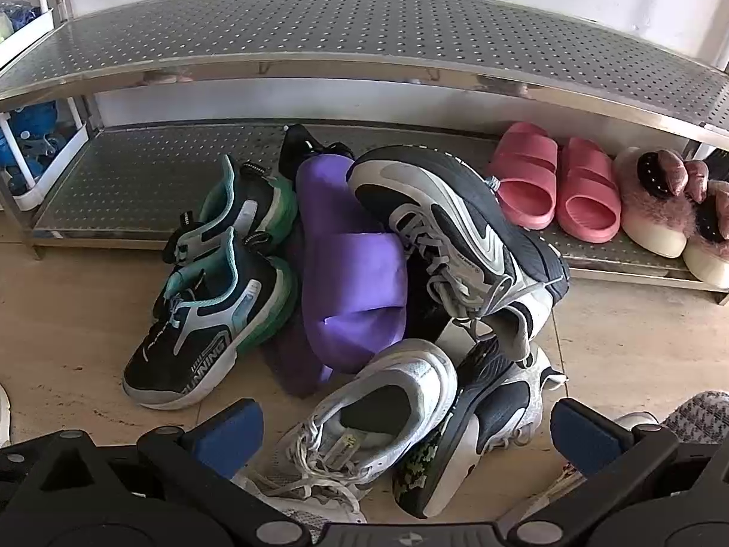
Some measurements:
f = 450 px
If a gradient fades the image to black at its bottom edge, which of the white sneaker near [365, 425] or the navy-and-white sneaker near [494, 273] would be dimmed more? the white sneaker
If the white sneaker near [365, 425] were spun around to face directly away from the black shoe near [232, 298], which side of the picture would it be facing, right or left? right
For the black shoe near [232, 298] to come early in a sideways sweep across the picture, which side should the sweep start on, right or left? left
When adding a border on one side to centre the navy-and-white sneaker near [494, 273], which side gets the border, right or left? right
